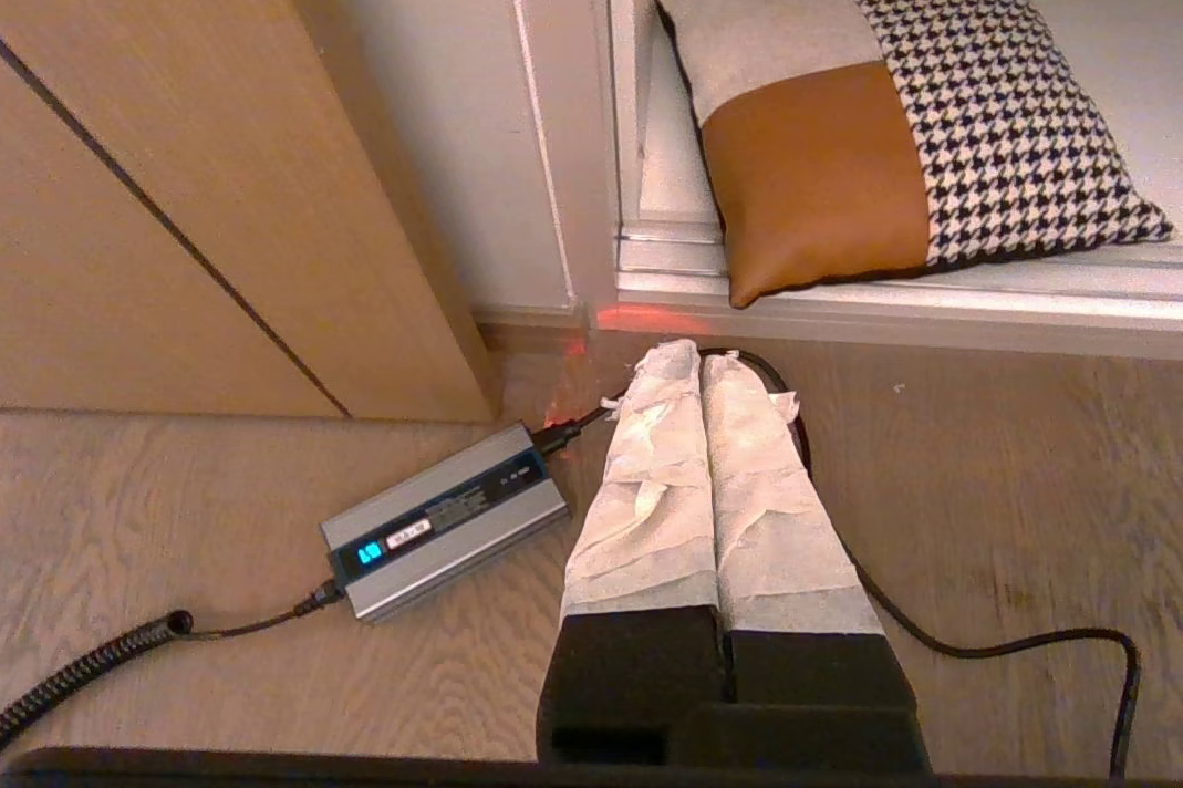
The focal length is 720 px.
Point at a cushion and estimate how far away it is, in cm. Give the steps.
Pixel: (977, 114)
Opposite edges: (701, 149), (1083, 88)
Size in pixels = sqrt((1083 - 701)**2 + (149 - 88)**2) = 387 px
Actual size ~ 40.2 cm
Distance from the camera = focal length * actual size / size in pixels = 720 * 40.2 / 387 = 74.8 cm
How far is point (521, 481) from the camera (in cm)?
71.6
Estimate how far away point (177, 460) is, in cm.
79.3
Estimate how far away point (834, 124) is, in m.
0.702
